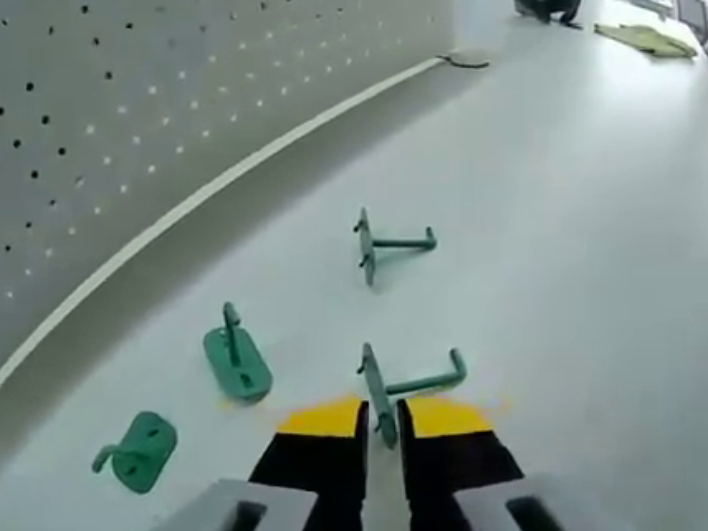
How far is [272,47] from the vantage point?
0.23 meters

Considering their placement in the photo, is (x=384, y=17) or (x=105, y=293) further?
(x=384, y=17)

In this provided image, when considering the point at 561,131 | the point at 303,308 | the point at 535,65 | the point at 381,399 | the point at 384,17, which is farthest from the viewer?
the point at 535,65

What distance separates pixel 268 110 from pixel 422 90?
0.17 metres

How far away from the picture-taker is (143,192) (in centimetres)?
22.4

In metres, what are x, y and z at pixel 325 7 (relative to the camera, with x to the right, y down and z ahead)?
(-0.029, -0.223, 0.243)

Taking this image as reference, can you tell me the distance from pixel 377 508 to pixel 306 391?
0.06 m

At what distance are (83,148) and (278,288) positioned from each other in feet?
0.55

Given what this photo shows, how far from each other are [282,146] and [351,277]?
16.5cm

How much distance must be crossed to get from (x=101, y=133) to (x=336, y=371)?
212 mm

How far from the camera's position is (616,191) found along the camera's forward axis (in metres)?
0.19

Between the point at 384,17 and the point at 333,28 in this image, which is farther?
the point at 384,17

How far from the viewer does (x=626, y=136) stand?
0.23m

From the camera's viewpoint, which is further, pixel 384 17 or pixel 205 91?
pixel 384 17

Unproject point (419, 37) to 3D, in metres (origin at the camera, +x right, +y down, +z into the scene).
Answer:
(0.073, -0.264, 0.339)

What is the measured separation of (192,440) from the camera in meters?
0.14

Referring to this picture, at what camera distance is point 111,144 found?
0.615 feet

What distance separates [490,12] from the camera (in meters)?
0.60

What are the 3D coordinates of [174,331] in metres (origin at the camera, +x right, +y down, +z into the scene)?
(-0.106, 0.040, 0.185)

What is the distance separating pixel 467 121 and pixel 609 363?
0.23 m

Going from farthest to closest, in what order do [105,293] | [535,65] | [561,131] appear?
[535,65] → [561,131] → [105,293]

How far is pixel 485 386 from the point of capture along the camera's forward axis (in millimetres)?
137

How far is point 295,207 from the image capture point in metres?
0.24
